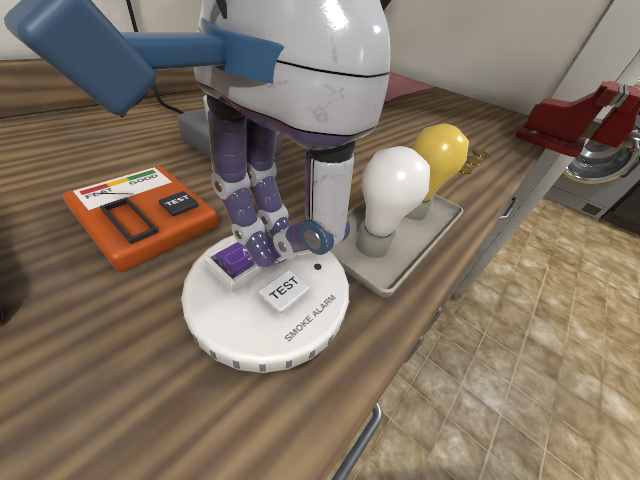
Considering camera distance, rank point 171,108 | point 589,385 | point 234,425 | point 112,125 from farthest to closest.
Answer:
1. point 589,385
2. point 171,108
3. point 112,125
4. point 234,425

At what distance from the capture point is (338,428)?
0.585ft

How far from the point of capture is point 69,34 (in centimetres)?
6.5

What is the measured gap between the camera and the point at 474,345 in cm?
124.7

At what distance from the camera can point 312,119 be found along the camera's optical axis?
0.098m

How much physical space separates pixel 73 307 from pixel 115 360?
63mm

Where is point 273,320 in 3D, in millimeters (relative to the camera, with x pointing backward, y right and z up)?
(-204, -34, -59)

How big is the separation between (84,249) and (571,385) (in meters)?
1.683

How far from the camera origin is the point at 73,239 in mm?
263

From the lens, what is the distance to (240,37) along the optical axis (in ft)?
0.291

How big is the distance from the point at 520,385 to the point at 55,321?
1.486 metres

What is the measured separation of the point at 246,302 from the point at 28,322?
15.8cm

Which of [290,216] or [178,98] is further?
[178,98]

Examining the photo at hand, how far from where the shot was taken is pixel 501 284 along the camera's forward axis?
5.069 ft

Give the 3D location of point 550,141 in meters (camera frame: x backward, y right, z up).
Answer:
(-0.601, 0.501, 0.214)

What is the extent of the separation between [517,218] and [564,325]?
765mm

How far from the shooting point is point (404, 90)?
0.803 metres

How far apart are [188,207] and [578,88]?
97.1 centimetres

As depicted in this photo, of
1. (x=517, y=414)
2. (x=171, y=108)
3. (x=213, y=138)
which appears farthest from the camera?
(x=517, y=414)

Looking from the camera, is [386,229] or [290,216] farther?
[290,216]

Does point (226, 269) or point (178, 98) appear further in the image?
point (178, 98)

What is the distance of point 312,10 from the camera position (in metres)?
0.083

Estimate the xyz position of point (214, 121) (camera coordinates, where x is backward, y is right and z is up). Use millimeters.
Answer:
(-140, -53, 60)
